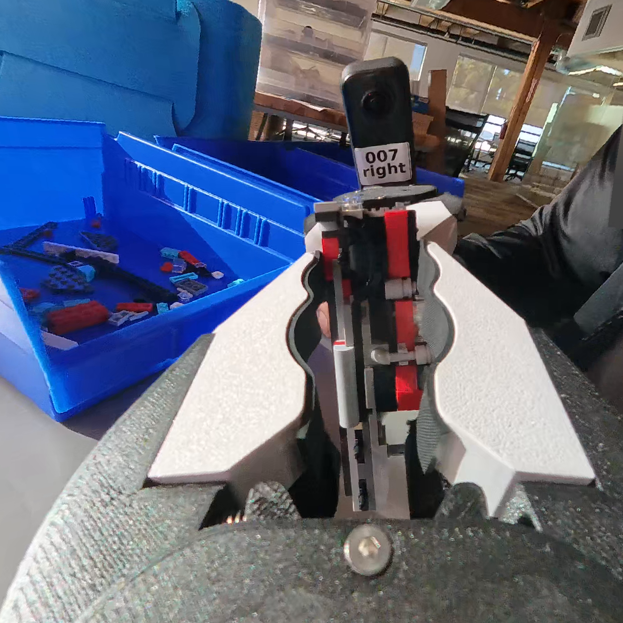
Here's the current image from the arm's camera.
Question: Does the surface at (15, 538) appear closer to the camera than the surface at (463, 301) in this picture? True or false?
Answer: False

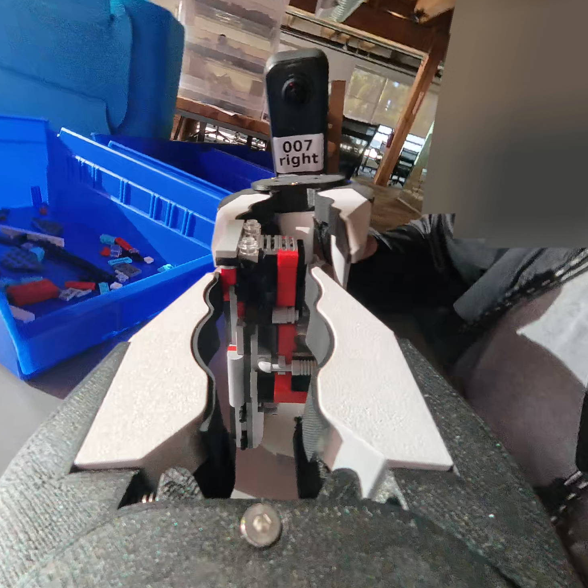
Question: Does the surface at (26, 468) appear closer to the camera than the surface at (272, 184) in this picture? True or false?
Answer: True

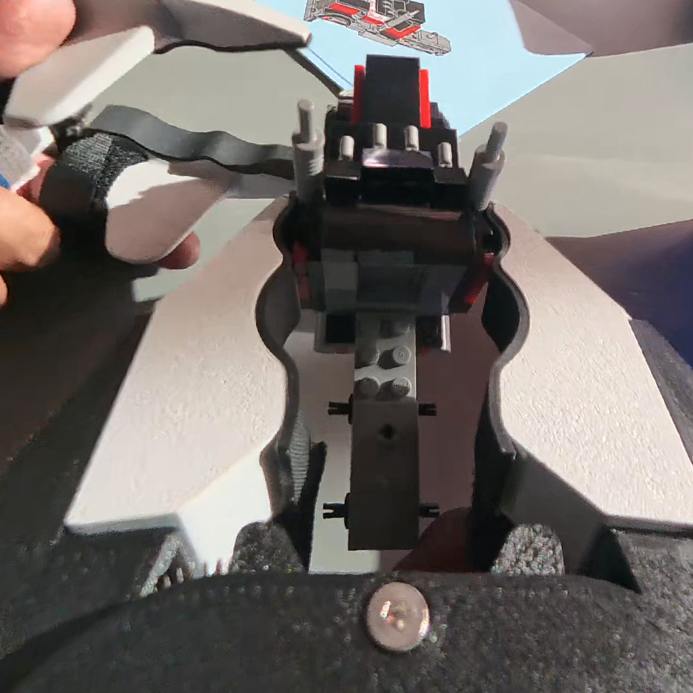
Question: Does the surface at (480, 566) appear closer to the camera than the surface at (637, 218) in this picture? True or false?
Answer: True

